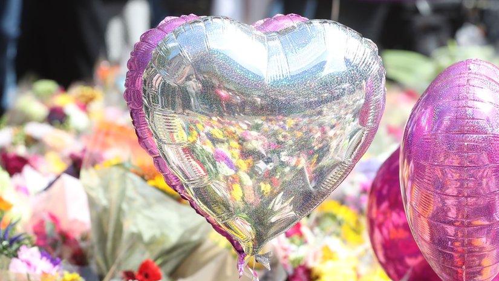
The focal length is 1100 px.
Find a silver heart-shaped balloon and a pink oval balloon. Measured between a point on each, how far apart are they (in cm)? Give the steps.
Silver heart-shaped balloon: at (261, 118), depth ~ 180.2 cm
Pink oval balloon: at (469, 174), depth ~ 184.2 cm
Gap in the image plane ~ 36.0 cm
Depth gap = 184.2 - 180.2 = 4.0 cm
Distance = sqrt(gap in the image plane**2 + depth gap**2) = sqrt(36.0**2 + 4.0**2) = 36.2 cm
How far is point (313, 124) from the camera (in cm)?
183.1
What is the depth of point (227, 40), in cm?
178.9
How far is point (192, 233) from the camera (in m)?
2.511
